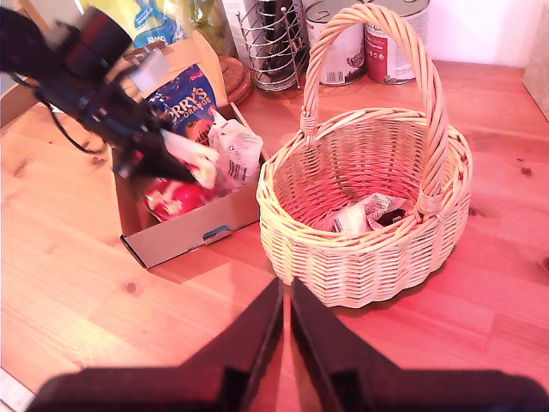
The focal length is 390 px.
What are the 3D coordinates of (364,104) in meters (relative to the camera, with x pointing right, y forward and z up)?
(0.141, 0.655, 0.175)

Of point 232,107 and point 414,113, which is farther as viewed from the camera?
point 232,107

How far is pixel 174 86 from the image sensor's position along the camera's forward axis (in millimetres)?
582

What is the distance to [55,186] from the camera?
66.0cm

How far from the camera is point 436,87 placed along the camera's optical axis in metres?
0.27

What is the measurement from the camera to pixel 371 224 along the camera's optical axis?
448 mm

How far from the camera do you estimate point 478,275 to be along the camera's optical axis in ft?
1.34

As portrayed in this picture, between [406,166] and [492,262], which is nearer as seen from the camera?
[492,262]

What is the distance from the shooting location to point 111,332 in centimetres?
44.5

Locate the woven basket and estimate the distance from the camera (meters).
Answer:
[360,267], 0.340 meters

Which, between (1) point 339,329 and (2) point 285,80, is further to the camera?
(2) point 285,80

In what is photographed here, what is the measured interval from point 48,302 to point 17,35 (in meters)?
0.31

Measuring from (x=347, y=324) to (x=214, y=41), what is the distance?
0.65 metres

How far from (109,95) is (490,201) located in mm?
446

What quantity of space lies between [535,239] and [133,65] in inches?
18.62

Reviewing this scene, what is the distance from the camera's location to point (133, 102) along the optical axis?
421 mm

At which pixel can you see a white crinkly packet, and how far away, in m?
[238, 150], 0.491 m

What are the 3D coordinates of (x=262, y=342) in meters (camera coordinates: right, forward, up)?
(-0.004, 0.087, -0.030)

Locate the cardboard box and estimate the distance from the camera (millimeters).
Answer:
[193, 233], 488 millimeters

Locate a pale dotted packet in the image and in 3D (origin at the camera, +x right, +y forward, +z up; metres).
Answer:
(196,156), at (-0.099, 0.457, 0.061)

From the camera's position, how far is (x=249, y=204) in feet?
1.61

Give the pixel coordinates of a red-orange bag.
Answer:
(176, 197)
